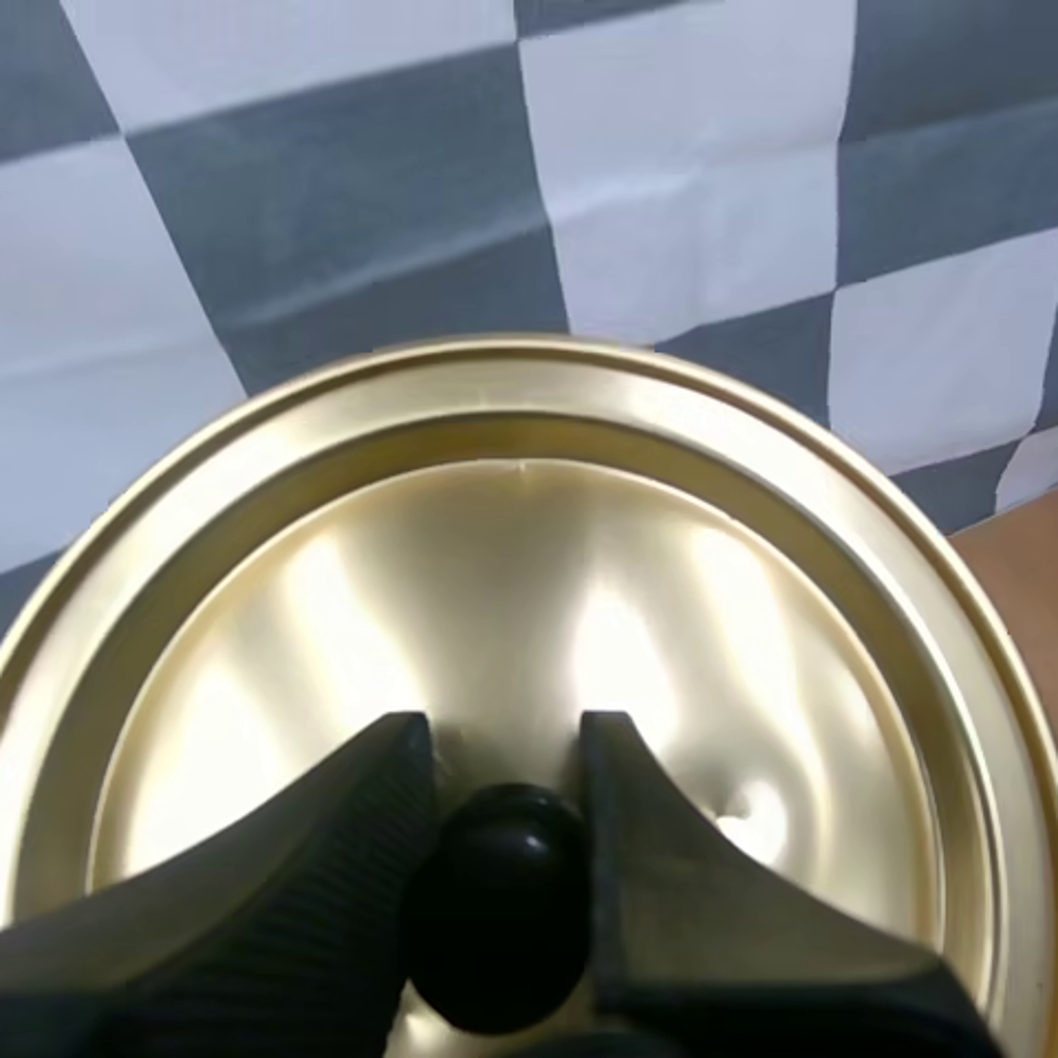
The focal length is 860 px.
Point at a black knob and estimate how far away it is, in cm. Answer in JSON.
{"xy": [499, 902], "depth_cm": 11.1}
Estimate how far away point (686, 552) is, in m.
0.149
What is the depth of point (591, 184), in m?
0.399
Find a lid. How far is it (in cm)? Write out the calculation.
Location: (503, 538)
Endpoints: (16, 621), (1045, 723)
Span in pixels = √((1045 − 16)² + (723 − 621)²) = 1034 px
Actual span ≈ 16.1 cm
Distance = focal length × actual span ÷ span in pixels = 860 × 16.1 ÷ 1034 = 13.4 cm
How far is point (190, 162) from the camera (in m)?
0.327
